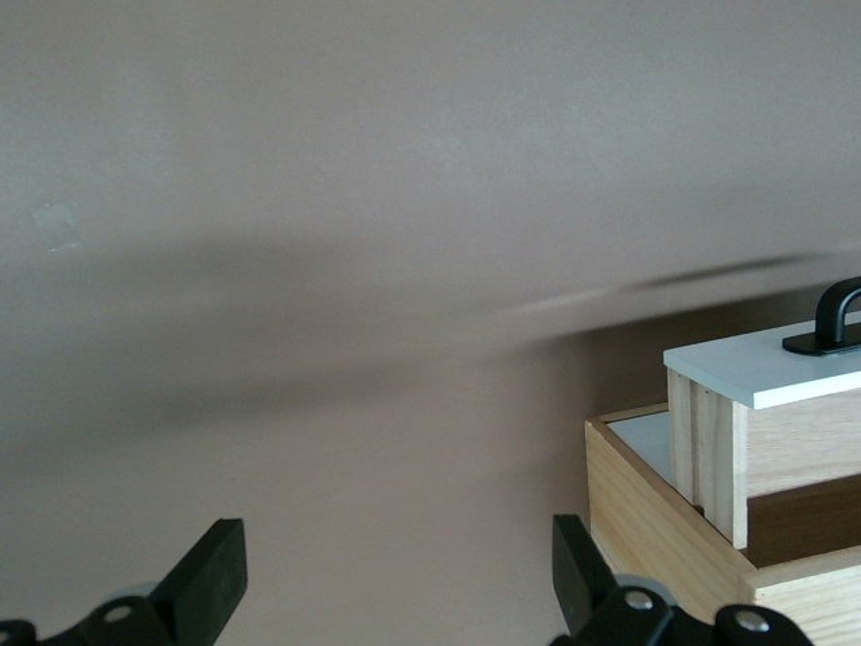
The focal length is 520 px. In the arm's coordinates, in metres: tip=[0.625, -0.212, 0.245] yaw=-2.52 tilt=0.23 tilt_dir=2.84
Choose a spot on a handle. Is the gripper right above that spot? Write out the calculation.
Handle: at (832, 337)
Where the gripper would land: (374, 322)
Gap right in the image ≈ 0.253 m
Gap up in the image ≈ 0.018 m (measured in the arm's xy plane; from this camera angle, the point appears below the landing spot)
Image right, in the arm's axes = (cos(yaw), sin(yaw)) = (cos(-2.52), sin(-2.52)) = (-0.813, -0.582)
Image up, in the arm's axes = (-sin(yaw), cos(yaw)) = (0.582, -0.813)
Move = gap right · image right + gap up · image up = 0.253 · (-0.813, -0.582) + 0.018 · (0.582, -0.813) = (-0.195, -0.162) m
Goal = tip + move = (0.625, -0.212) + (-0.195, -0.162) = (0.430, -0.374) m
Length of the move = √((-0.195)² + (-0.162)²) = 0.254 m
Lined up (within 0.02 m)? 0.254 ≥ 0.02, so no
